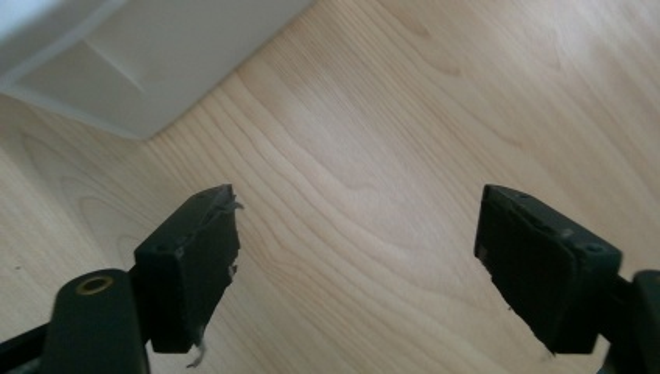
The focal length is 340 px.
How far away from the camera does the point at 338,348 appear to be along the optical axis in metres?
0.20

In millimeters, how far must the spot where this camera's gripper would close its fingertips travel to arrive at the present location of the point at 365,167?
98

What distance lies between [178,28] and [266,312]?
150mm

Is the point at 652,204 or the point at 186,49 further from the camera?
the point at 652,204

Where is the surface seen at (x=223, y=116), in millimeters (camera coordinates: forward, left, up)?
(197, 62, 41)

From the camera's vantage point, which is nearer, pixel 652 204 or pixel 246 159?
pixel 246 159

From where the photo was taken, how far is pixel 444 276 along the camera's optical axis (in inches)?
8.30

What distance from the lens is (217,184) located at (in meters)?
0.20

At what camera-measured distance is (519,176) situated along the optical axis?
0.22m

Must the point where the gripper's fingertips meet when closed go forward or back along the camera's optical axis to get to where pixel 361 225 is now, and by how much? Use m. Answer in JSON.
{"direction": "forward", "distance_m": 0.093}

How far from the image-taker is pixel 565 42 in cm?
23.4

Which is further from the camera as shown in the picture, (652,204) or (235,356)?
(652,204)

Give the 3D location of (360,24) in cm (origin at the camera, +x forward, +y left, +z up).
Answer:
(21.3, -2.0, 10.2)

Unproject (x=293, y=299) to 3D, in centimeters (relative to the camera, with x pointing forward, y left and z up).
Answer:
(19.7, 2.1, -6.6)

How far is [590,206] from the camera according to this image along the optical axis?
0.23 metres

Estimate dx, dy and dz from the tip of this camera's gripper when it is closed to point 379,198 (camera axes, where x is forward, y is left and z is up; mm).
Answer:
(95, -22, -1)

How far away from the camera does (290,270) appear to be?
198 mm

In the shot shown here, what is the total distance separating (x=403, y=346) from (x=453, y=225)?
8.1cm

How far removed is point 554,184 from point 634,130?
0.08 meters

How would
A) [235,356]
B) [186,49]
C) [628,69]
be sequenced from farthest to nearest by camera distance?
[628,69], [235,356], [186,49]

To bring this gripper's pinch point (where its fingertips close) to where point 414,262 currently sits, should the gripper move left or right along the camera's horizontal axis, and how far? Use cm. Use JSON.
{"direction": "right", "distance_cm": 4.4}

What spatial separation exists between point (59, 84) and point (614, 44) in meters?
0.33

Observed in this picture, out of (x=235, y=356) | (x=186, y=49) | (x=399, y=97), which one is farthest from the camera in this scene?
(x=399, y=97)

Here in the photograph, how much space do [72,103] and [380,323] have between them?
0.19m

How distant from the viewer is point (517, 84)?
8.91 inches

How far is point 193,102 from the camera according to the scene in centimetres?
19.0

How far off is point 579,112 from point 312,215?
7.81 inches
